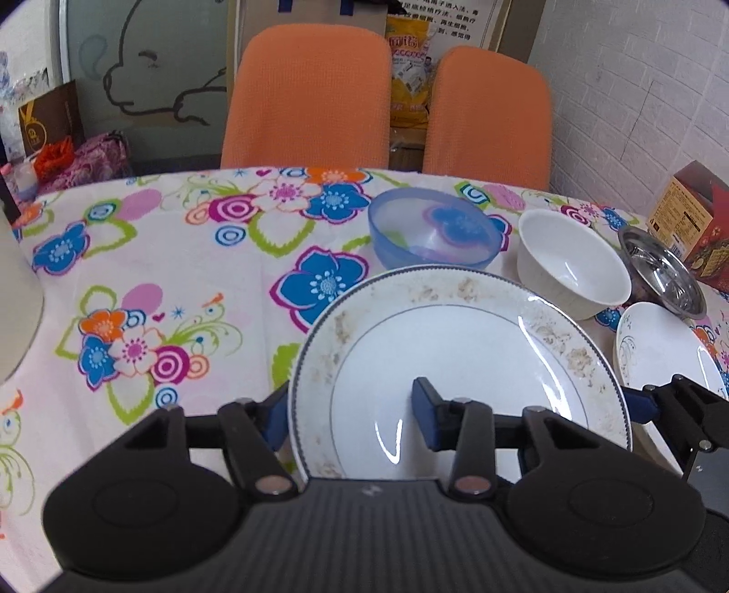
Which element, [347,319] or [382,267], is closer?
[347,319]

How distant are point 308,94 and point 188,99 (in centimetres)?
76.0

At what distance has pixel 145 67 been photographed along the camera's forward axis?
82.4 centimetres

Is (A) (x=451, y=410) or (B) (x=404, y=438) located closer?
(A) (x=451, y=410)

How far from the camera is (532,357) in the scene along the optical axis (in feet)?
0.61

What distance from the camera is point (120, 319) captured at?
0.19m

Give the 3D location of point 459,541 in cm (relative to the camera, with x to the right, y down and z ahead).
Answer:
(1.4, 3.9, 4.5)

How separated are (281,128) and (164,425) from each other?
0.74m

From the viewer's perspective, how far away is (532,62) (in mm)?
953

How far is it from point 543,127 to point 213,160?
1240 millimetres

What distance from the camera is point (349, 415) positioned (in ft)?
0.49

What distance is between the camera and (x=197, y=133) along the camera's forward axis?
110.9 centimetres

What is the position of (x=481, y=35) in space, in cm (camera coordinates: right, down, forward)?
(39.0, -99.3, 92.1)

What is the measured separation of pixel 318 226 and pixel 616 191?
2.788 ft

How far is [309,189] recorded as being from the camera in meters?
0.32

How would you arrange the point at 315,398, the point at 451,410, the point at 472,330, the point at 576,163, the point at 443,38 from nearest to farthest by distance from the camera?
the point at 451,410 < the point at 315,398 < the point at 472,330 < the point at 576,163 < the point at 443,38

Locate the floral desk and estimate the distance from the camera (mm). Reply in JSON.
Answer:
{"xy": [159, 283], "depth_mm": 221}

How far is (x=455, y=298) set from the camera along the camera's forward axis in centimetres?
19.6
